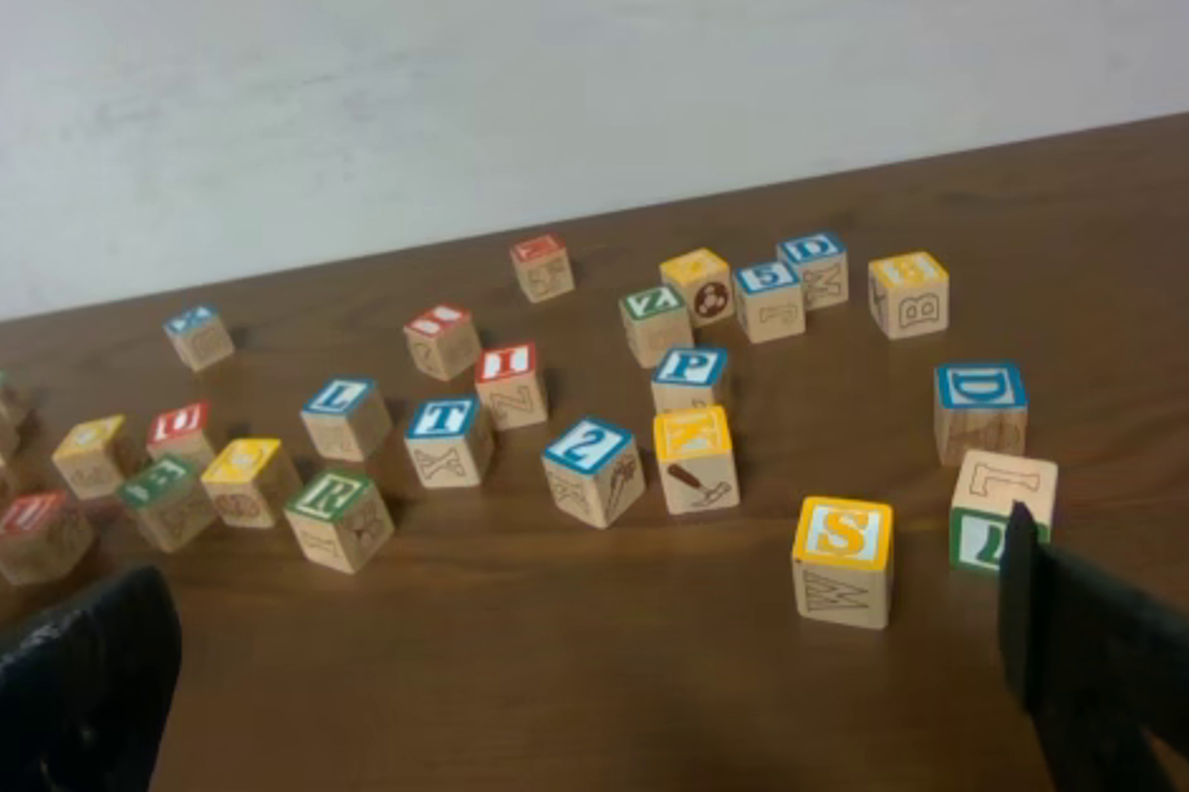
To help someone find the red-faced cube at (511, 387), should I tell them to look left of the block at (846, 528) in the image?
yes
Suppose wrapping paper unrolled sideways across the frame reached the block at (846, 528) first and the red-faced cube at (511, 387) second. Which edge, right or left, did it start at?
right
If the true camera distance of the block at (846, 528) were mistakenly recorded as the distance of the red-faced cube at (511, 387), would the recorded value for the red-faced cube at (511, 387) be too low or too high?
too low
